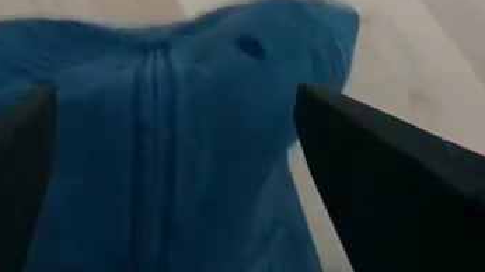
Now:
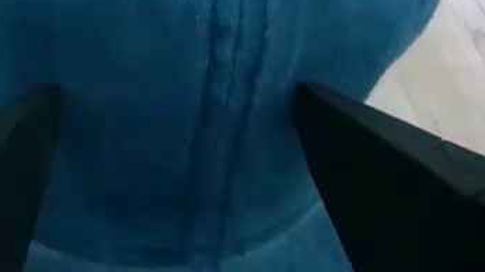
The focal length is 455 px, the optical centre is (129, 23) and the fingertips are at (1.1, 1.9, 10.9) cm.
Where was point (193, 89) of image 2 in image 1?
[125, 177]
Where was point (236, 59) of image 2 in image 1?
[156, 151]
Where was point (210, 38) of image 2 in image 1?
[135, 137]
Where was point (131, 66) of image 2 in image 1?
[80, 158]
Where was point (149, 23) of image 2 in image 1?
[88, 126]
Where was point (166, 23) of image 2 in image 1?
[101, 126]
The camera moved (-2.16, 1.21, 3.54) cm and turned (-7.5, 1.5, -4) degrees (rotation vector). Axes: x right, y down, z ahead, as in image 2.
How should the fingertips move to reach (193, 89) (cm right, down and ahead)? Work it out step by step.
Match in image 1: (125, 177)
Lens distortion: small
With the camera's turn undone = (125, 177) rotated by (7.5, -1.5, 4) degrees = (105, 112)
Disparity in x = 105 - 193 = -88 px
Pixels from centre = 105 - 129 = -24 px
Depth = (focal length * move right - pixels from centre * move ahead) / disparity = (455 * (-2.16) - (-24) * 3.54) / (-88) = (-982.8 - (-84.96)) / (-88) = -897.84 / (-88) = 10.2 cm
Right of the camera = (x - centre x) * depth / focal length = (193 - 129) * 10.2 / 455 = 1.4 cm
Down from the camera = (y - centre y) * depth / focal length = (89 - 23) * 10.2 / 455 = 1.5 cm
Offset = (right, down, depth) - fingertips = (1.4, 1.5, 10.2) - (1.1, 1.9, 10.9) = (0.3, -0.4, -0.7) cm
Is that point where the fingertips would close? yes
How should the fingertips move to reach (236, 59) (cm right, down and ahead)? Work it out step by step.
Match in image 1: (156, 151)
Lens distortion: small
With the camera's turn undone = (156, 151) rotated by (7.5, -1.5, 4) degrees = (137, 90)
Disparity in x = 137 - 236 = -99 px
Pixels from centre = 137 - 129 = 8 px
Depth = (focal length * move right - pixels from centre * move ahead) / disparity = (455 * (-2.16) - 8 * 3.54) / (-99) = (-982.8 - 28.32) / (-99) = -1011.12 / (-99) = 10.2 cm
Right of the camera = (x - centre x) * depth / focal length = (236 - 129) * 10.2 / 455 = 2.4 cm
Down from the camera = (y - centre y) * depth / focal length = (59 - 23) * 10.2 / 455 = 0.8 cm
Offset = (right, down, depth) - fingertips = (2.4, 0.8, 10.2) - (1.1, 1.9, 10.9) = (1.3, -1.1, -0.7) cm
Is that point where the fingertips would close? maybe
